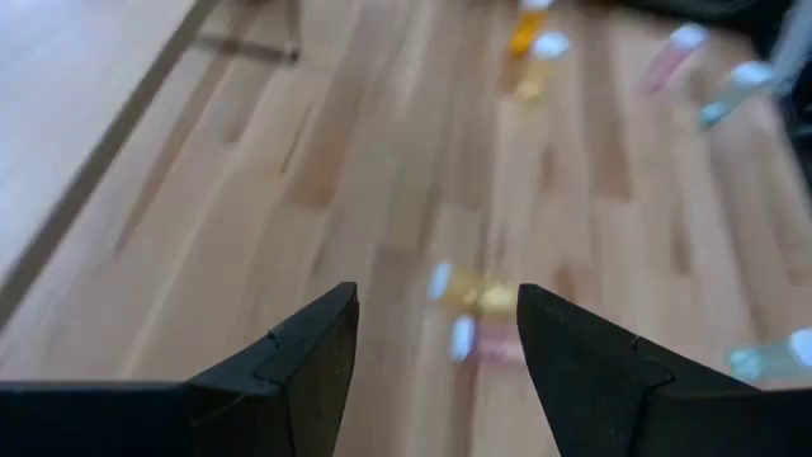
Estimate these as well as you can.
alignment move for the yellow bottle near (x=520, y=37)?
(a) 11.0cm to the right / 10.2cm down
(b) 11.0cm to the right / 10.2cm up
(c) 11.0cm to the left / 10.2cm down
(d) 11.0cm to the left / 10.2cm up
(b) 11.0cm to the right / 10.2cm up
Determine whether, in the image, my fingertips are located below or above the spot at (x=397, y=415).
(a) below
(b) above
(b) above
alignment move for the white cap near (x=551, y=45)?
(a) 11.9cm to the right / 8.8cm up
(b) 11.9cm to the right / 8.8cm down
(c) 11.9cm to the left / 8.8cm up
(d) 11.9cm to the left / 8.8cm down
(a) 11.9cm to the right / 8.8cm up
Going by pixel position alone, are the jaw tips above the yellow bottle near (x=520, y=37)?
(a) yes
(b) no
(b) no
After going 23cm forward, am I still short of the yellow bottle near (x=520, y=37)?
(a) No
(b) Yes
(b) Yes
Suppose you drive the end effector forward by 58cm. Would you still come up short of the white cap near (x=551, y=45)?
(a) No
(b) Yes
(a) No
